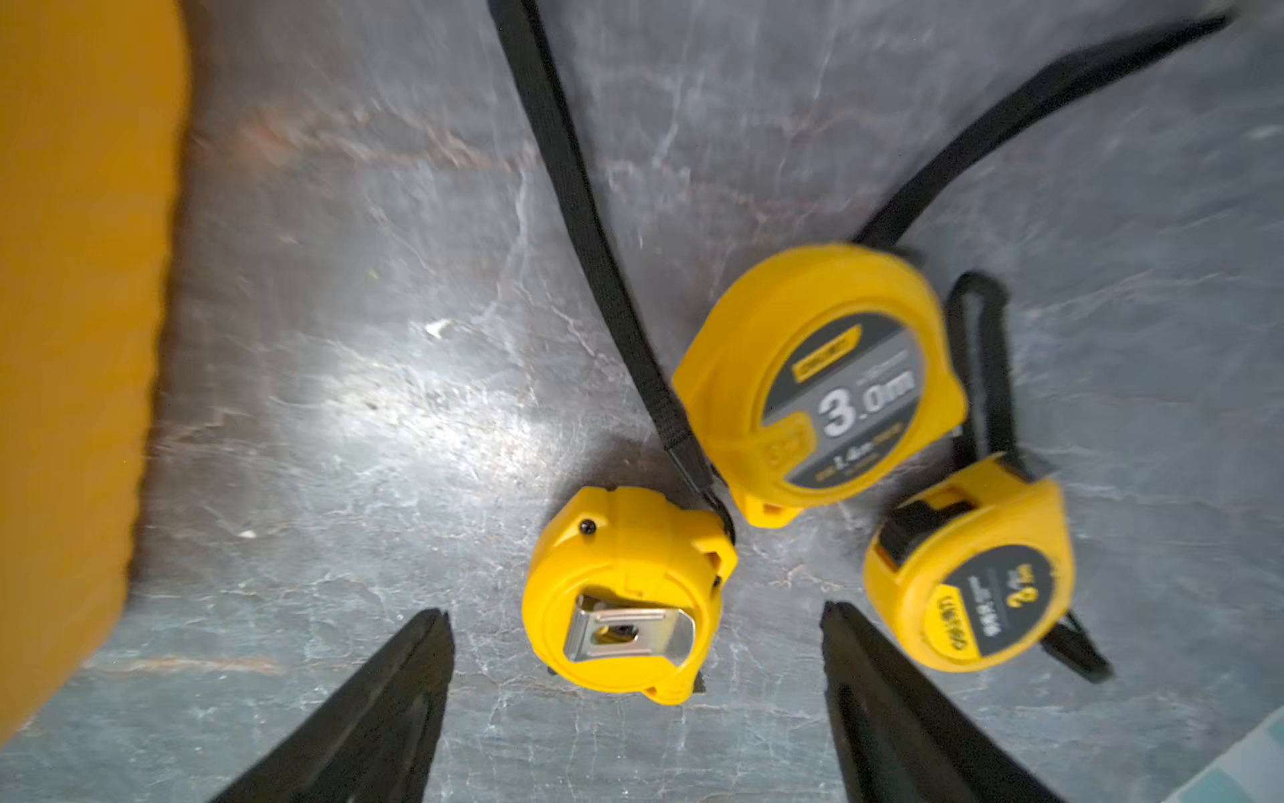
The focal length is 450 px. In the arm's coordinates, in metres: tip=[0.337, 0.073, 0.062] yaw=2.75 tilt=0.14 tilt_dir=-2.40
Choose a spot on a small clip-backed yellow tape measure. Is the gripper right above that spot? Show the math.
Small clip-backed yellow tape measure: at (626, 598)
Where the gripper would land: (629, 558)
Gap right in the picture ≈ -0.001 m
Gap up in the picture ≈ -0.013 m
Picture right, in the arm's axes = (cos(yaw), sin(yaw)) = (cos(2.75), sin(2.75)) = (-0.924, 0.382)
Picture up, in the arm's axes = (-sin(yaw), cos(yaw)) = (-0.382, -0.924)
Move = gap right × picture right + gap up × picture up = -0.001 × (-0.924, 0.382) + (-0.013) × (-0.382, -0.924) = (0.006, 0.012) m
Goal = tip + move = (0.337, 0.073) + (0.006, 0.012) = (0.343, 0.085) m
Distance to move = √(0.006² + 0.012²) = 0.013 m
Lined up (within 0.02 m)? 0.013 < 0.02, so yes
